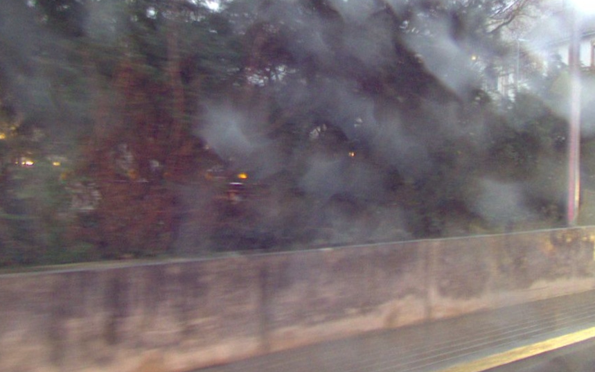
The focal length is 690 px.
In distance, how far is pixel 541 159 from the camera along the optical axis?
41.3 feet

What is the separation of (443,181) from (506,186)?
14.4ft

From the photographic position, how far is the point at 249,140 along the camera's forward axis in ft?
24.7

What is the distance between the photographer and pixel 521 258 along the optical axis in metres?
7.93

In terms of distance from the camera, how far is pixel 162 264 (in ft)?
22.0

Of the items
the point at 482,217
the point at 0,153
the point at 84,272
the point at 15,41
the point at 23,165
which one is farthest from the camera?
the point at 482,217

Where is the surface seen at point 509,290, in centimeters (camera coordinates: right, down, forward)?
(235, 112, 782)

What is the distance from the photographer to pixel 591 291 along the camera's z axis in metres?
9.04

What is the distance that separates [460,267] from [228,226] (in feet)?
8.05

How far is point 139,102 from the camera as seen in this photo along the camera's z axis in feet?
23.8

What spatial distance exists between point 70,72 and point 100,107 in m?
1.15

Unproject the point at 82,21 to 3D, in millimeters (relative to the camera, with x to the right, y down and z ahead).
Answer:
(-3604, -2645, 11286)

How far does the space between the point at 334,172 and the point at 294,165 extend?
63.5 inches

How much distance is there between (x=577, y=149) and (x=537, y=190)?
234cm

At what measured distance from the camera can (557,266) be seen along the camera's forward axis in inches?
337

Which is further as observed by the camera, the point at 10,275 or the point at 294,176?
the point at 294,176

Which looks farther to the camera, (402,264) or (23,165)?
(402,264)

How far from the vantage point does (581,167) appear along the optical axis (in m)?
10.4

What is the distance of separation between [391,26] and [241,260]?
3.62 m

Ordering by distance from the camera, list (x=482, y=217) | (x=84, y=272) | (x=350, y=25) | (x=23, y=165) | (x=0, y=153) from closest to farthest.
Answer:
(x=23, y=165) → (x=84, y=272) → (x=0, y=153) → (x=350, y=25) → (x=482, y=217)

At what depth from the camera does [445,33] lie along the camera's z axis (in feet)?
31.4

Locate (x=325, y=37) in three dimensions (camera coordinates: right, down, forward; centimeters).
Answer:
(33, -166, 799)

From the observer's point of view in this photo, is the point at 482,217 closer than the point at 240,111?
No
